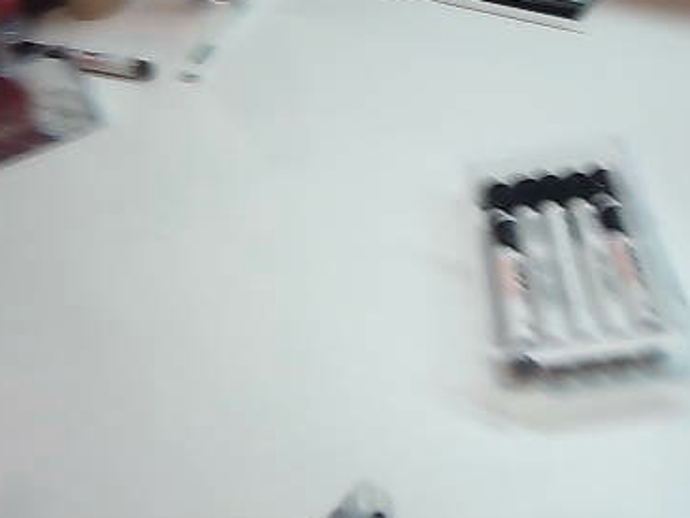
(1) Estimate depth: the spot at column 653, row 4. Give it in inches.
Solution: 26.4
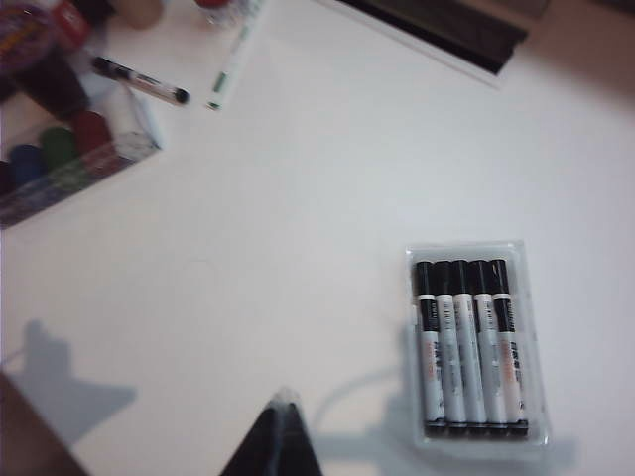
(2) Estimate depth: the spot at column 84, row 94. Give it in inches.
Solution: 21.4
